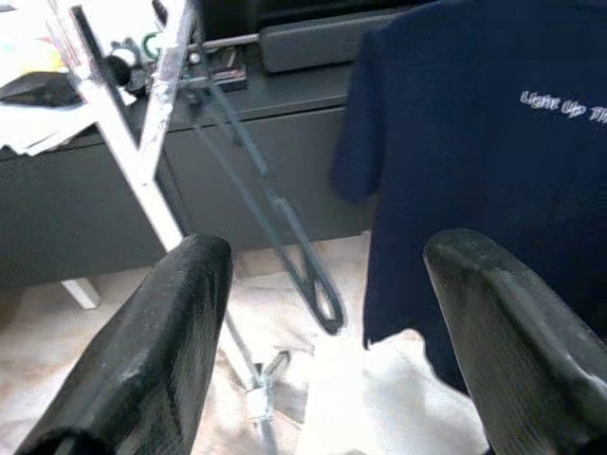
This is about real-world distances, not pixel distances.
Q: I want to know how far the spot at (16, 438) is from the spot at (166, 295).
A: 109.5 centimetres
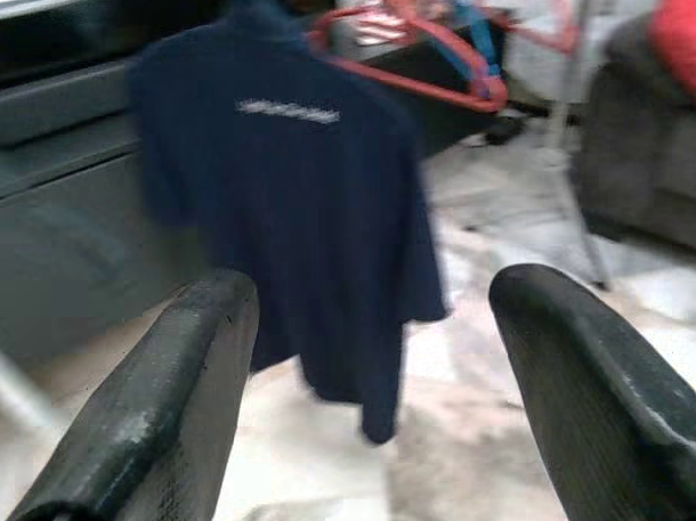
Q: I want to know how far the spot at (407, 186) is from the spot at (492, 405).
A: 65.3 centimetres
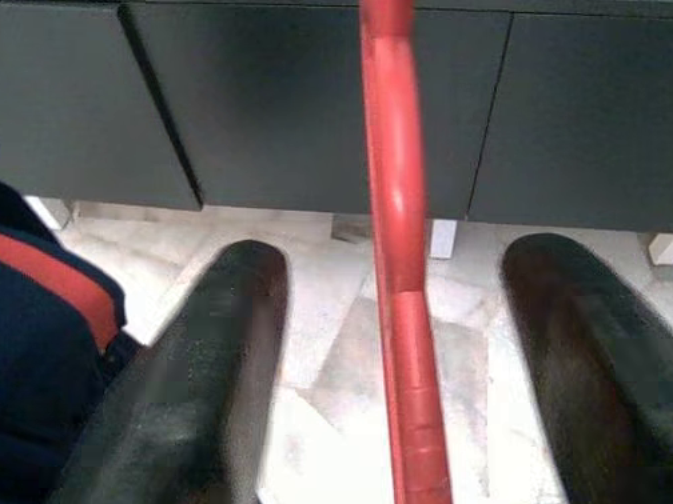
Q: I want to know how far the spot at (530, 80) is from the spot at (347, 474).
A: 58.4 centimetres
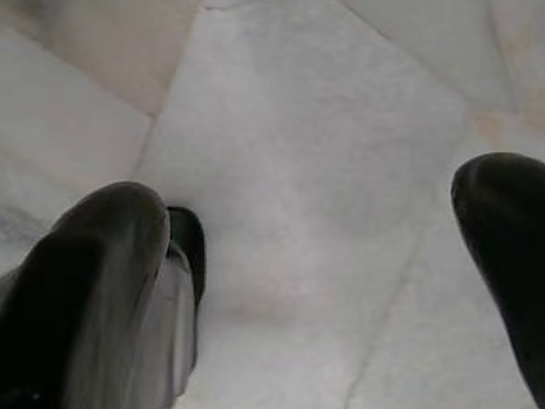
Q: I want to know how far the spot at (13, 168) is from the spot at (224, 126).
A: 24.2 centimetres
